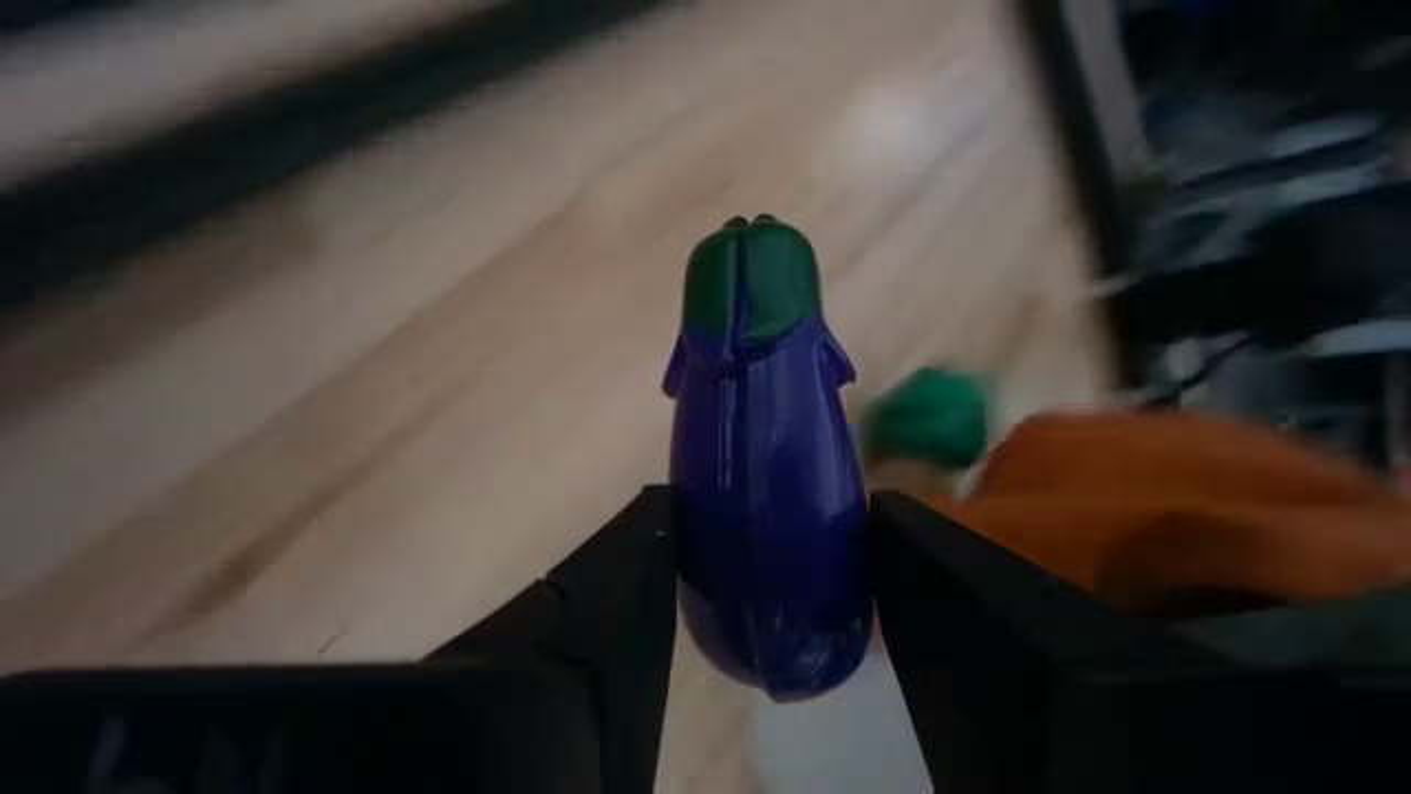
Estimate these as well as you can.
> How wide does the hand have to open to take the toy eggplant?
1.0 inches wide.
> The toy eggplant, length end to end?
About 2.7 inches, I think.
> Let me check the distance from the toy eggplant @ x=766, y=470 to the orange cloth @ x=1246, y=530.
That's roughly 6.9 inches.
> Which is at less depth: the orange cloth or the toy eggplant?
It looks like the toy eggplant is nearer.
